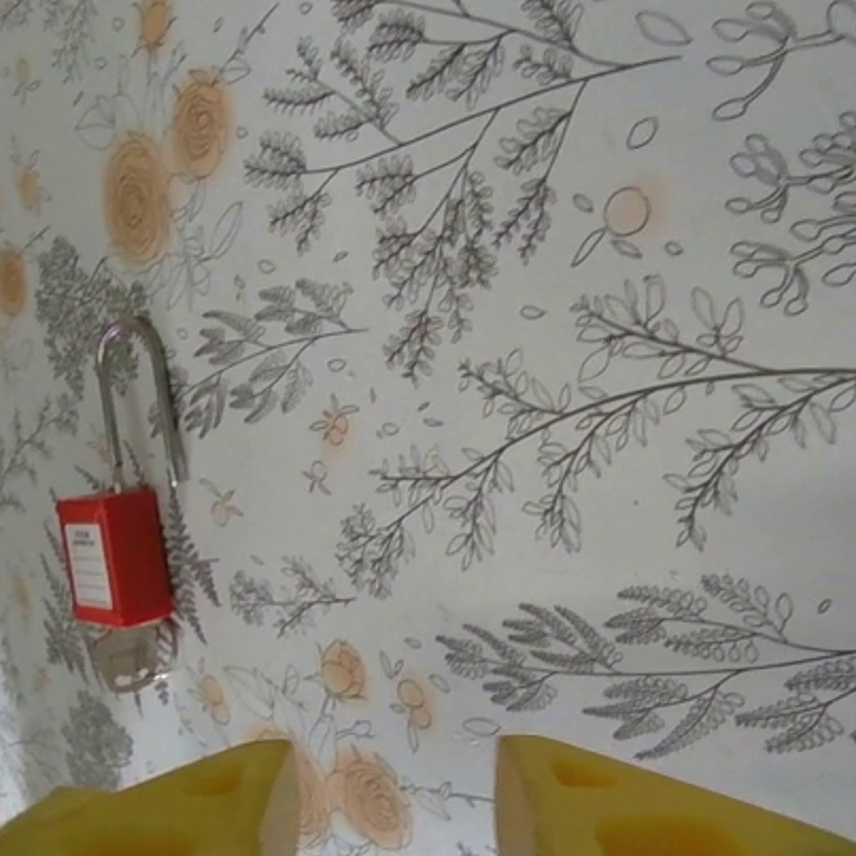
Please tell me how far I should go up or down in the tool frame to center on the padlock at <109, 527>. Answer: 6.5cm down.
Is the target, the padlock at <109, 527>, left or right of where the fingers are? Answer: Left.
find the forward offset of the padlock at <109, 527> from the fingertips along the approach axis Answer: Around 17.3cm.
